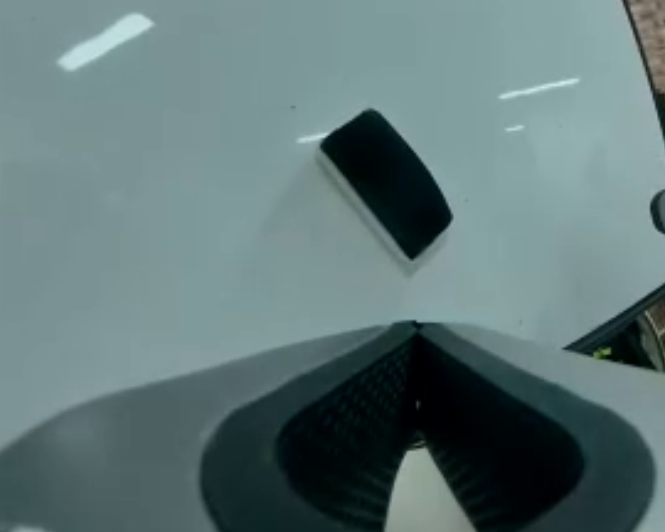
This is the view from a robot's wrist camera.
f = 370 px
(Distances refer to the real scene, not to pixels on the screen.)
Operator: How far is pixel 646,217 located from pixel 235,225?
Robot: They're about 54.8 cm apart.
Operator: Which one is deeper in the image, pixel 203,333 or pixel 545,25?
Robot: It would be pixel 545,25.
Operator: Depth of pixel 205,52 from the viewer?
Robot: Close to 24.5 cm.
